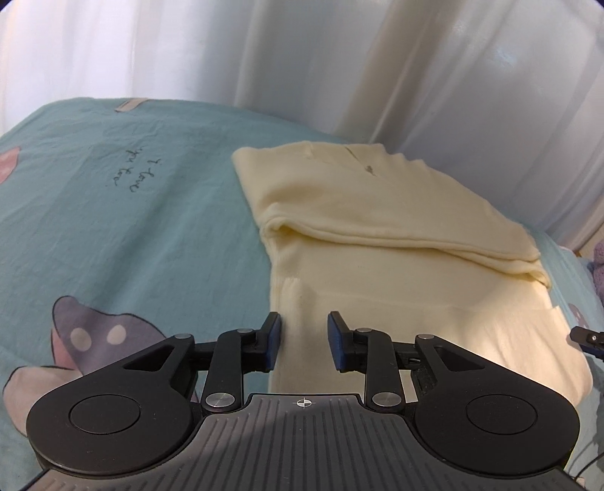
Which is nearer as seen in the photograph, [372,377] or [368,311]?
[372,377]

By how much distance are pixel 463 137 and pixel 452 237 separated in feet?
1.039

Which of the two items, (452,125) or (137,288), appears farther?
(452,125)

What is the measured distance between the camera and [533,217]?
597 millimetres

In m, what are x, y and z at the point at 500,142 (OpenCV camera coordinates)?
(0.425, -0.226, 0.471)

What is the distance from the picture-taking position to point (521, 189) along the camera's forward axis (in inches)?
21.33

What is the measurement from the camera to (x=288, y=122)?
429mm

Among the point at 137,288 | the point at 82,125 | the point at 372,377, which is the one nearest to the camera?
the point at 372,377

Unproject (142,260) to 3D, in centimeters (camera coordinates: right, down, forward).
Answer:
(-11.8, 1.0, 18.5)

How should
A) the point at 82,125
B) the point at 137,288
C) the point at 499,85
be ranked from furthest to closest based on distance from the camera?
1. the point at 499,85
2. the point at 82,125
3. the point at 137,288

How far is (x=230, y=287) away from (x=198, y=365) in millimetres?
105

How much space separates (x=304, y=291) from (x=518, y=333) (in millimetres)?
247

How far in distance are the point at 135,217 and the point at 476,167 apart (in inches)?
24.89

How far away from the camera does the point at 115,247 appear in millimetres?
184

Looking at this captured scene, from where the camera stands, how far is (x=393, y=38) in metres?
0.324

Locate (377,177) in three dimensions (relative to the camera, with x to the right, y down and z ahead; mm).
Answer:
(100, -93, 363)

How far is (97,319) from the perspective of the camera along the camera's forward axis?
5.66 inches

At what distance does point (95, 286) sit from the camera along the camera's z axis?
0.516 ft

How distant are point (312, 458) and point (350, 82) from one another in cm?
47.7

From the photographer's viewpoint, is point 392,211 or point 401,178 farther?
point 401,178

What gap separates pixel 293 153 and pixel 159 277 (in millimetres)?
229

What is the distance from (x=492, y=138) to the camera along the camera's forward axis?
1.529 ft

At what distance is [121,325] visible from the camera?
0.148 meters
